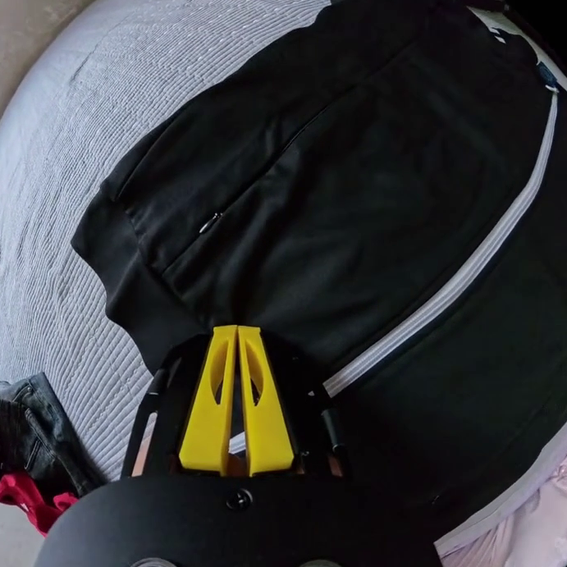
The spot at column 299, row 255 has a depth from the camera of 15.6 cm.
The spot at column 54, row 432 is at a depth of 19.4 cm.
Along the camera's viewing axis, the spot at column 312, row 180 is 15.6 cm out.
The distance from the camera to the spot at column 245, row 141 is 16.5 cm.
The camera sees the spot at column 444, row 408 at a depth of 13.2 cm.
